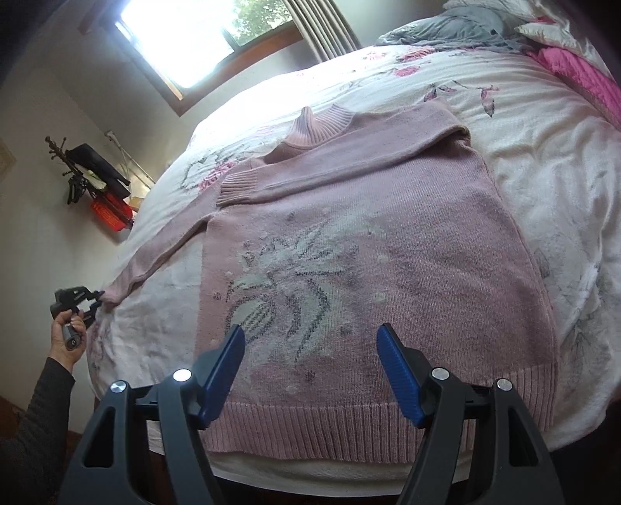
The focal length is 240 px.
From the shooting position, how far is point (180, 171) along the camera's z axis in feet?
2.171

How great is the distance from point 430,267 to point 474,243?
0.055 meters

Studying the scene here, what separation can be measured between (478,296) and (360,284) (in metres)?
0.123

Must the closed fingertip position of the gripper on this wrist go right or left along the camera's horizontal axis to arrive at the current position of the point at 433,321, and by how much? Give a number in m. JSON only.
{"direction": "right", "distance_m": 0.112}

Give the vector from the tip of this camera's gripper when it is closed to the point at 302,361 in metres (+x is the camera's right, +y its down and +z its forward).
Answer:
(-0.010, 0.068, 0.111)

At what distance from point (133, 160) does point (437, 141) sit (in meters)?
2.989

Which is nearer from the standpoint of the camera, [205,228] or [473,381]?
[473,381]

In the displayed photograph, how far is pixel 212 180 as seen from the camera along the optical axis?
522 mm

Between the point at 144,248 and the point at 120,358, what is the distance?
276 millimetres

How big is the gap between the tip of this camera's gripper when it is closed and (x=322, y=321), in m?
0.121

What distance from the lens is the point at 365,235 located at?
10.53 inches

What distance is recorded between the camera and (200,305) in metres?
0.319

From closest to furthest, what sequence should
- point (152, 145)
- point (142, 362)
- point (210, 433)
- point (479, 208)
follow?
point (479, 208) < point (210, 433) < point (142, 362) < point (152, 145)

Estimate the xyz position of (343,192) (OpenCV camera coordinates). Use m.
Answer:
(0.047, -0.102, 0.327)

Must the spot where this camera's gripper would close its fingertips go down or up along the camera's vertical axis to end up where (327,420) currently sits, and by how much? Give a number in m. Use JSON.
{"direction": "down", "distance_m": 0.125}

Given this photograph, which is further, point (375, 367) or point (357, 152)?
point (357, 152)

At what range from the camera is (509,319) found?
0.514 feet

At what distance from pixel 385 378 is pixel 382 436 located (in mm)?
63

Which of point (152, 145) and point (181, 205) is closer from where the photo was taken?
point (181, 205)

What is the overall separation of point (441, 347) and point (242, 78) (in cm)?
225.1

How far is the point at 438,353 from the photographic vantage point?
0.596ft

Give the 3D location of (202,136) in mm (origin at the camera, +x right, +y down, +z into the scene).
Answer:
(-472, -555, 850)

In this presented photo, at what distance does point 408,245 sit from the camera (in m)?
0.236

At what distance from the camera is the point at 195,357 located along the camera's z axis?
0.945 feet

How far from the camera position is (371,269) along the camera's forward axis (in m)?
0.245

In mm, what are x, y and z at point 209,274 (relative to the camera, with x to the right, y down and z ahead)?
(-154, 15, 341)

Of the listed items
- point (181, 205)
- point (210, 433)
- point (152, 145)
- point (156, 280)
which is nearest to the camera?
point (210, 433)
